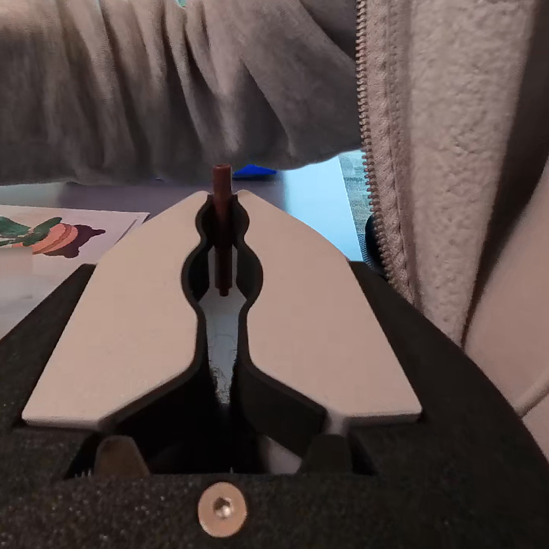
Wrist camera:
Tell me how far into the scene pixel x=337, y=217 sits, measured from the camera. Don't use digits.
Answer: Fifteen inches
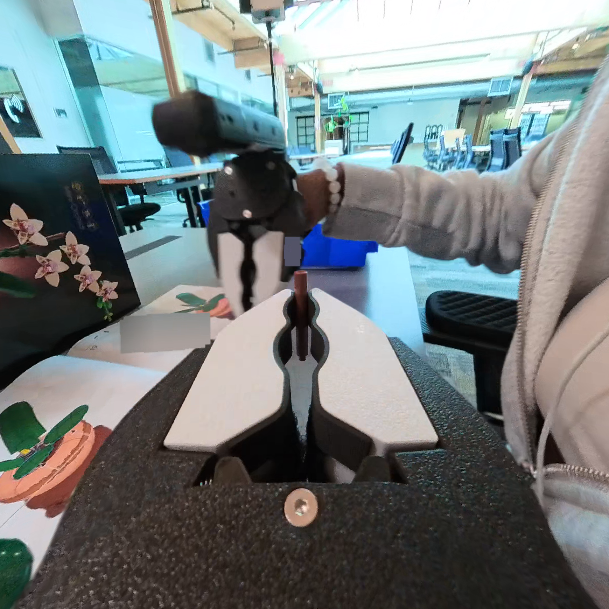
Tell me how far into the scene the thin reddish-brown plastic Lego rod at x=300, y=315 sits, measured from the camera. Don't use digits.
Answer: Five inches
